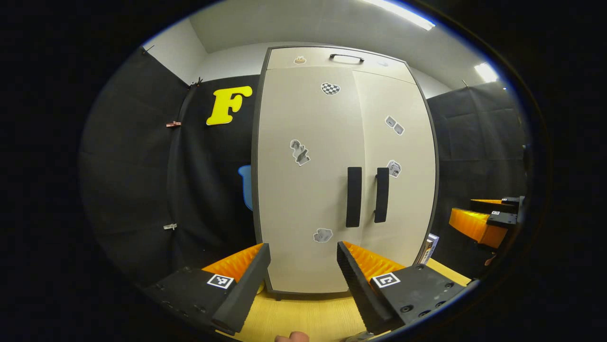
Which is more close to camera, point (246, 153) or point (280, 87)?
=> point (280, 87)
Tell me the distance from the viewpoint to the cabinet at (344, 61). Report lengths in millimetres.
=> 350 millimetres
Checking: how far is point (274, 77) from my camera right now in millimetres?
=> 349 millimetres
Tell me the distance from the viewpoint to point (313, 138). Report lengths in millimetres.
=> 334 millimetres
Can you tell how far point (289, 99) is from the camera in millimetres?
=> 340 millimetres
how about point (402, 144), is it farther than 500 millimetres from the camera
=> no
Depth to point (412, 262), please. Report lengths in millimetres.
=> 316 millimetres
